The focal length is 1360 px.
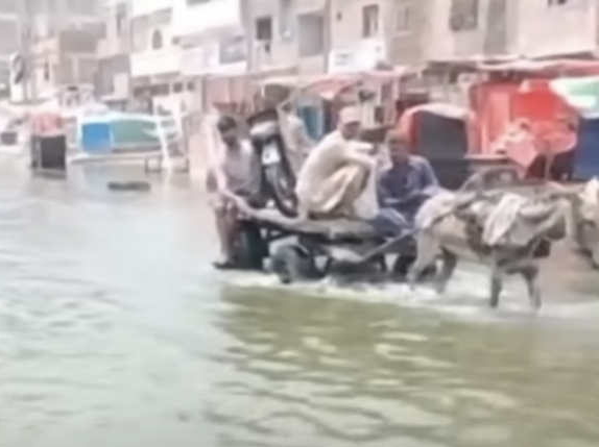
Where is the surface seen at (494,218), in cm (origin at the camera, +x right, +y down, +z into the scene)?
(73, -2, 506)

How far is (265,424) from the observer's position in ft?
11.5

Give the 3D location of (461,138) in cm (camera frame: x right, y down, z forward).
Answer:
(98, -51, 816)

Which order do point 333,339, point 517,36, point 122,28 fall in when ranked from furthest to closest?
1. point 517,36
2. point 122,28
3. point 333,339

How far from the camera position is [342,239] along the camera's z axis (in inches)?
227

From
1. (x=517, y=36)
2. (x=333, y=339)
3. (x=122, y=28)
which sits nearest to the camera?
(x=333, y=339)

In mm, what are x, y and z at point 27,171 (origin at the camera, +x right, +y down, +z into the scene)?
(-2077, -398, 10446)

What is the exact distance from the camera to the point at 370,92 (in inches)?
314

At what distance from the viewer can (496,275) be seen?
5135 millimetres

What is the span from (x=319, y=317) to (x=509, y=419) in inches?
62.2

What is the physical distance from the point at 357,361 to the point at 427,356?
0.75 ft

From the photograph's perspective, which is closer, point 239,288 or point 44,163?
point 239,288

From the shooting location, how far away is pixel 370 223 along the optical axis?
5742 millimetres

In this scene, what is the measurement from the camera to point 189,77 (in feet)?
26.9

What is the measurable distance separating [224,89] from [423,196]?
2560 mm

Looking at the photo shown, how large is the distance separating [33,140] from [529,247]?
5.49 metres

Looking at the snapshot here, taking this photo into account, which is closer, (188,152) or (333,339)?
(333,339)

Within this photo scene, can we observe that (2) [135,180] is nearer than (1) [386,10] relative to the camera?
No

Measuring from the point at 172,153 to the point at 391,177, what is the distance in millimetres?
3808

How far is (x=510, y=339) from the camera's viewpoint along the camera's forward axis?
4591 millimetres

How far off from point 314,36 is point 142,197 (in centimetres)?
196

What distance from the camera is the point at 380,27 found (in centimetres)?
792

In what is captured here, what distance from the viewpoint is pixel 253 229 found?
6.15 metres
